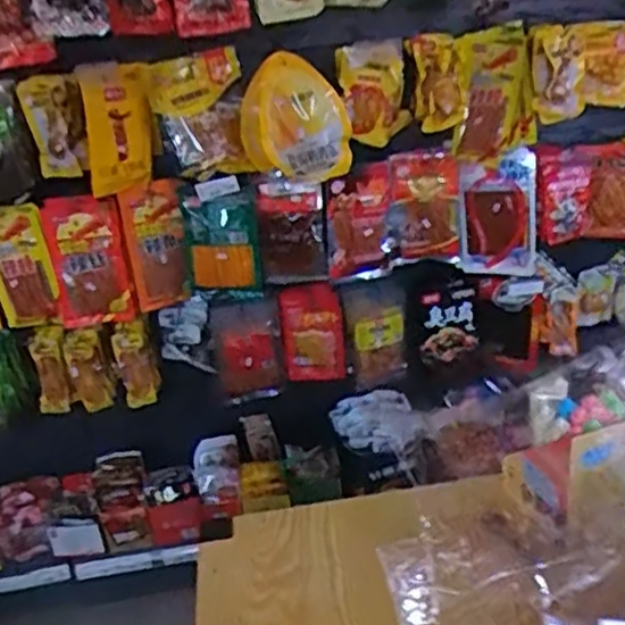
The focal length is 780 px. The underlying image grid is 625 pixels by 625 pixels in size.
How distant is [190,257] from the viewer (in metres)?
1.803

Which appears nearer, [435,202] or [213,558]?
[213,558]

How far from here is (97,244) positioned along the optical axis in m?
1.778

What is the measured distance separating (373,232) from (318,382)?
44.6cm

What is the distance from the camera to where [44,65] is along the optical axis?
1671 mm

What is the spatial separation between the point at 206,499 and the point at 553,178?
115.7 cm

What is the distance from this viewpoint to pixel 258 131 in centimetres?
174.4

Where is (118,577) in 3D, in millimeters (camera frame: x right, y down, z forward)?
(-488, 671, 1971)

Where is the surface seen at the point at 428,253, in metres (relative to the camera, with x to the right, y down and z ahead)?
(0.285, -0.143, 1.900)

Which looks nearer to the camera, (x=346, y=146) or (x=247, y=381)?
(x=346, y=146)

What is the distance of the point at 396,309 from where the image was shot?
1.956m

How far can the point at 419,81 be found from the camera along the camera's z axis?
1.759 metres

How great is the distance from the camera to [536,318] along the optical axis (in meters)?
2.004

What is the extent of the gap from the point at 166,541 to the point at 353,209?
947mm

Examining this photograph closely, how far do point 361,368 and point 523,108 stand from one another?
2.457 feet

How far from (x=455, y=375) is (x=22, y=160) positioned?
3.798 ft

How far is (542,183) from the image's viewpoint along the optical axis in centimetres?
181.9

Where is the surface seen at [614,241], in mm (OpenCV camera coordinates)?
(769, -181, 1954)

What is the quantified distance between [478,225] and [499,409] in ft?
1.727

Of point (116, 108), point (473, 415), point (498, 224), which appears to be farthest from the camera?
point (473, 415)

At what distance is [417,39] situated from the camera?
177.4cm

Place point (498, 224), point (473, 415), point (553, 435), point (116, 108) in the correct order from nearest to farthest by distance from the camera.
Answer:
point (553, 435), point (116, 108), point (498, 224), point (473, 415)
